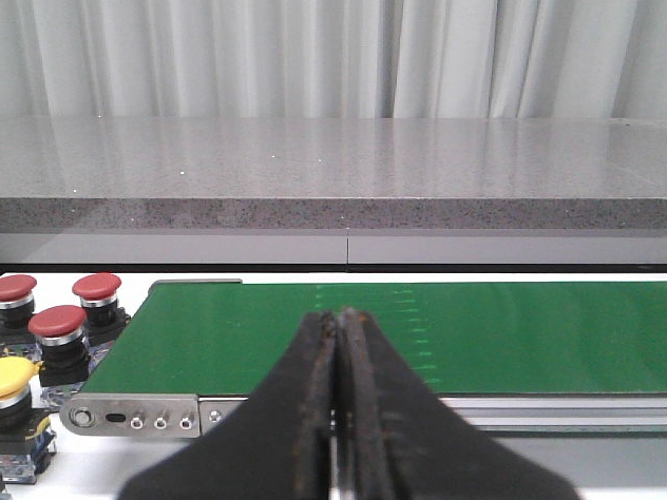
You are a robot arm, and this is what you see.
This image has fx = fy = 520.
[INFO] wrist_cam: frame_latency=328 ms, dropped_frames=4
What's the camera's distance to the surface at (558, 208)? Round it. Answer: Estimated at 59 cm.
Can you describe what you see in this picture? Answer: Behind a dark, blurry shape in the foreground, I see a flat green panel with metal edging, some round red-topped objects and a yellow-topped one on the left, and a grey slab and pleated backdrop behind.
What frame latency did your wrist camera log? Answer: 328 ms
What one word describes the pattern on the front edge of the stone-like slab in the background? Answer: Speckled
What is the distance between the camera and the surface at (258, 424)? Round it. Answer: Close to 7 cm.
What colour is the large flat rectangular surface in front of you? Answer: The large flat rectangular surface is green.
